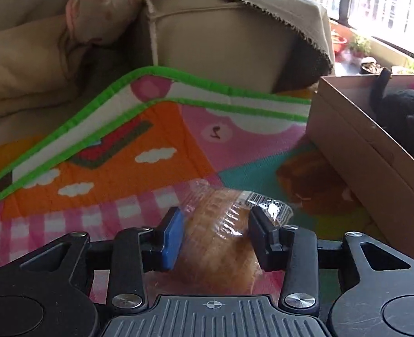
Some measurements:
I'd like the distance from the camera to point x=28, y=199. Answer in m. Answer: 0.220
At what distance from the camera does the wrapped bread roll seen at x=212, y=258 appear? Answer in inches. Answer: 6.0
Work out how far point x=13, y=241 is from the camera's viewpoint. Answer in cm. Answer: 18.5
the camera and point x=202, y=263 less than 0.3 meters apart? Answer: yes
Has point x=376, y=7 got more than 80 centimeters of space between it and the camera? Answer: yes
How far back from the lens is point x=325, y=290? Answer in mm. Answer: 164
